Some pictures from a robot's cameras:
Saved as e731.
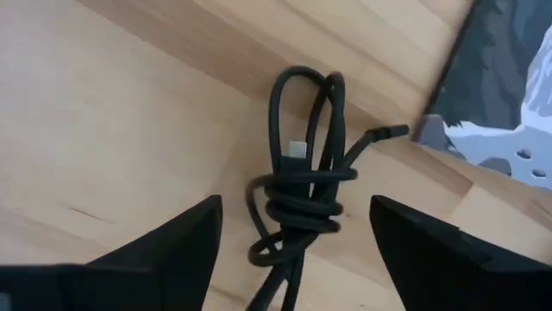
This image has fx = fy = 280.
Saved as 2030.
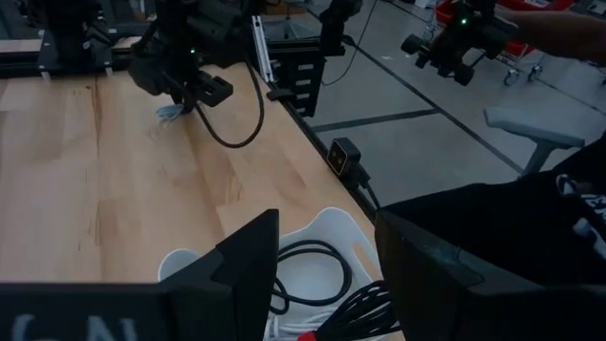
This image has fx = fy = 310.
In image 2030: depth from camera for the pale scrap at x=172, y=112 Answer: 56.6 cm
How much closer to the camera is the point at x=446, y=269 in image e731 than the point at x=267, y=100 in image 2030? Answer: 59.6 cm
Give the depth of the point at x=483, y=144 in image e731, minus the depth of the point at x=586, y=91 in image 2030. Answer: -329.8 cm
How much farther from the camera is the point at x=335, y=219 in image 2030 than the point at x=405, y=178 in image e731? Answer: 16.0 cm
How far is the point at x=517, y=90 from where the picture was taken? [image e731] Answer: 18.0 cm
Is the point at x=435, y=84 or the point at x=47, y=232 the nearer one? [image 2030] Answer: The point at x=47, y=232
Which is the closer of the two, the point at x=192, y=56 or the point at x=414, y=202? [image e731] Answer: The point at x=192, y=56
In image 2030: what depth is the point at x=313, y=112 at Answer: 99.6 cm
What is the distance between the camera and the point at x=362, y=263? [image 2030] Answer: 37.7 cm
